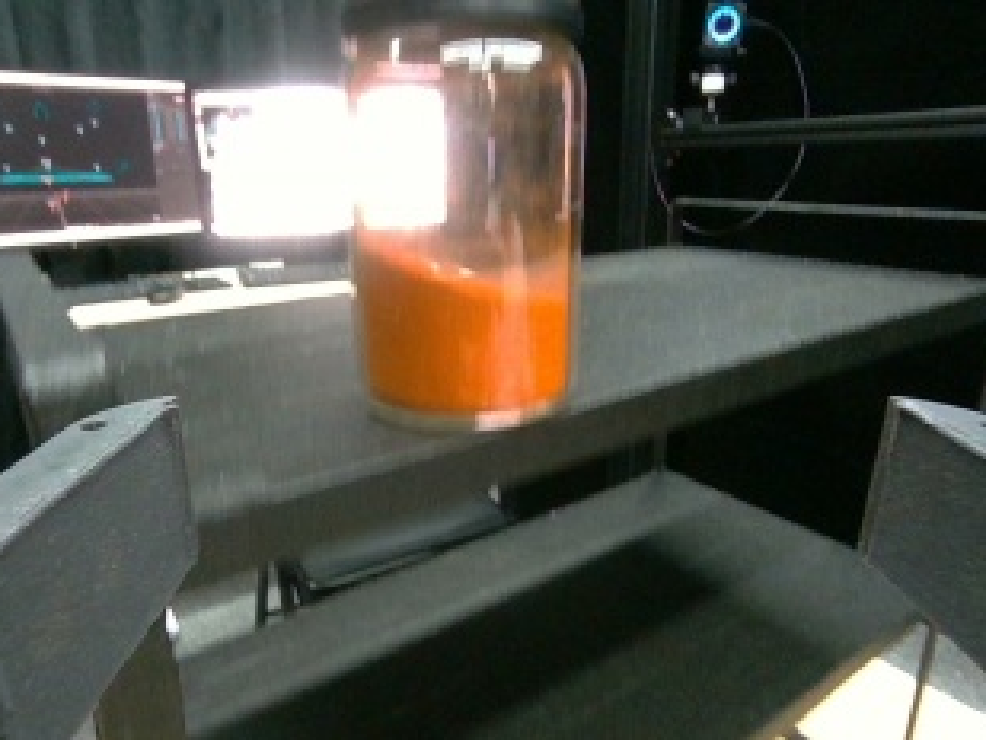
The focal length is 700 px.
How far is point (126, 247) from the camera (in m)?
1.970
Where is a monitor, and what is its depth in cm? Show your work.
Pixel: (30, 157)
Edge pixels: (26, 75), (39, 244)
Span in pixels = √((39 − 26)² + (244 − 75)²) = 169 px
Physical span ≈ 39.5 cm
Depth = focal length × physical span / span in pixels = 700 × 39.5 / 169 = 163.6 cm
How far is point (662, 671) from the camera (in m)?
0.283
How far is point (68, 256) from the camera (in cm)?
188.0
